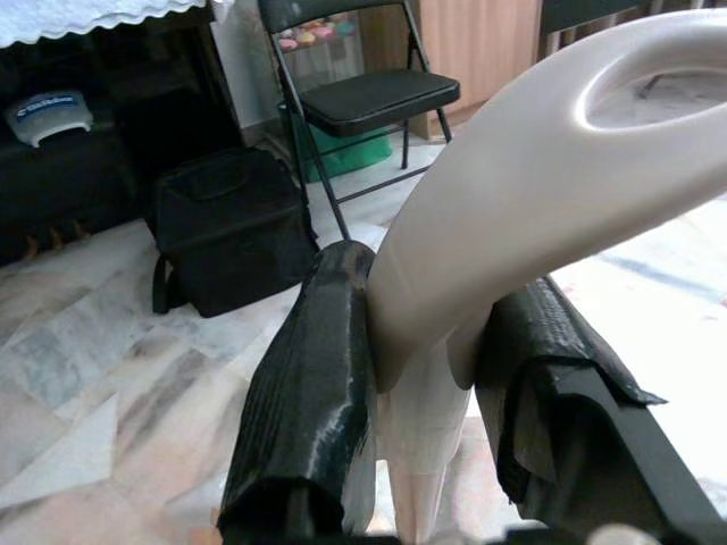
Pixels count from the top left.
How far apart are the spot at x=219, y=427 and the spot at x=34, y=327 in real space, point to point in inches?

~27.6 inches

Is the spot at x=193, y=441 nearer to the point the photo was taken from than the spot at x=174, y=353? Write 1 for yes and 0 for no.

1

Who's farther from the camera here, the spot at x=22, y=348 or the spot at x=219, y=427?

The spot at x=22, y=348 lies farther out.

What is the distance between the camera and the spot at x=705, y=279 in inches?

It's roughly 41.6 inches from the lens.

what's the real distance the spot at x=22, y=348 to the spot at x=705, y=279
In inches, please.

I get 66.8 inches.

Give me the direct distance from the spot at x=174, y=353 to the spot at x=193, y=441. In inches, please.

Roughly 10.2 inches in a straight line.

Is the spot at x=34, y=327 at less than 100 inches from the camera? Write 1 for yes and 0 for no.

1

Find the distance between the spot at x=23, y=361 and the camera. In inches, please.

About 45.0 inches.

